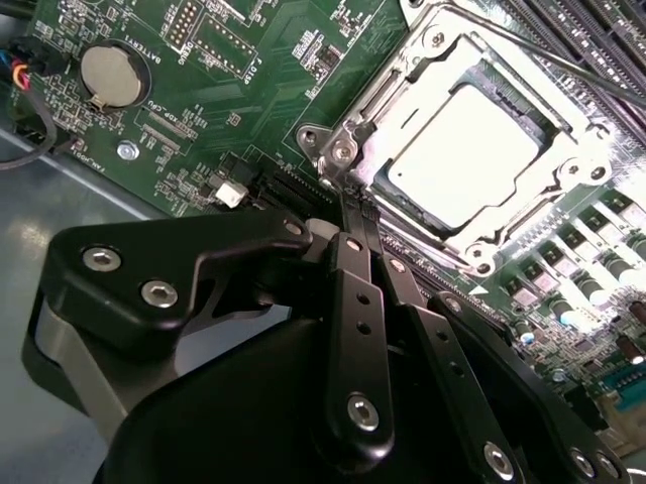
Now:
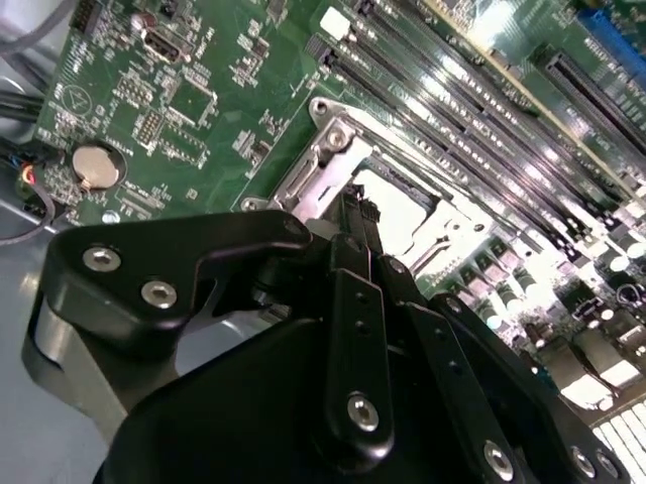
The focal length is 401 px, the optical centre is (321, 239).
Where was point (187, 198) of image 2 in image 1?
[227, 124]
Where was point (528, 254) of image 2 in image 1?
out of view
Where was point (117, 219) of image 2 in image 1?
[136, 152]
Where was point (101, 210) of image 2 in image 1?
[116, 140]
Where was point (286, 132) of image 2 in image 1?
[365, 33]
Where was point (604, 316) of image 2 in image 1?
out of view
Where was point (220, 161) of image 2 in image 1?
[274, 75]
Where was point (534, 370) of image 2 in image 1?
[637, 360]
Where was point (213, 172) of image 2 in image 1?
[263, 91]
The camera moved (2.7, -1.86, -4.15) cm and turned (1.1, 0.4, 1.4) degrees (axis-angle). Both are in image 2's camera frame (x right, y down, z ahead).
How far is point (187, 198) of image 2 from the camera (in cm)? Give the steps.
Match in image 1: (227, 124)
Lens distortion: small
Corrected for the turn = (227, 124) rotated by (-1.1, -0.4, -1.4) degrees = (222, 134)
Disparity in y = 134 - 198 = -64 px
Pixels from centre = 134 - 239 = -105 px
Depth = (focal length · move down - pixels from centre · move ahead) / disparity = (401 · (-1.86) - (-105) · (-4.15)) / (-64) = (-745.86 - 435.75) / (-64) = -1181.61 / (-64) = 18.5 cm
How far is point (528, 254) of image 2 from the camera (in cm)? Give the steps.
Match in image 1: out of view, so can't triangulate
Depth ≈ 20.0 cm
